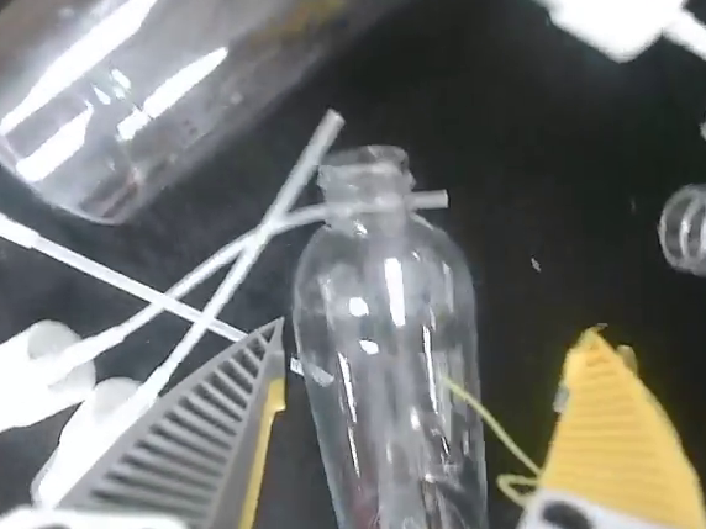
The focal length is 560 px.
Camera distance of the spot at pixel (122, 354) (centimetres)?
About 19.3 cm.
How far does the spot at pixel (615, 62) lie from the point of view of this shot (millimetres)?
About 157 mm.
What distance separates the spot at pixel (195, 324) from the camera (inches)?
About 7.4 in.
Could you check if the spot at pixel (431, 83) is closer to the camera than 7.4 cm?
Nope.
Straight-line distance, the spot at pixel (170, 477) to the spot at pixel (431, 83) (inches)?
About 4.9 in.
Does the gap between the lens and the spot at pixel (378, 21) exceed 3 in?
Yep.
